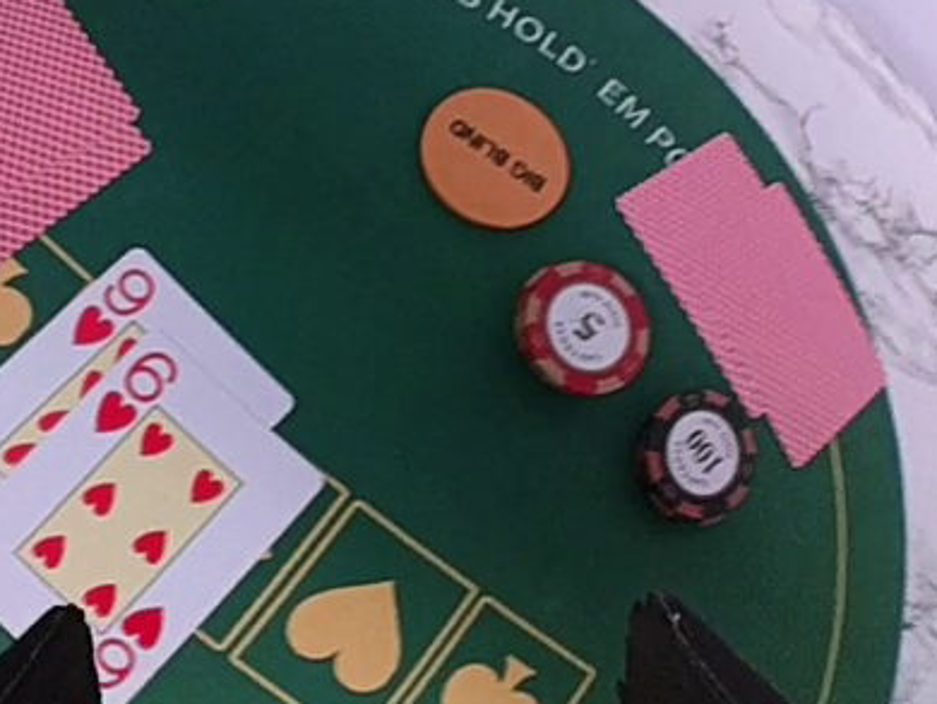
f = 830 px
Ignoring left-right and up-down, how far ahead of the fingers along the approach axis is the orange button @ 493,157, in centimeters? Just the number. 18.2
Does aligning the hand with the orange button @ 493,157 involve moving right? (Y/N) Y
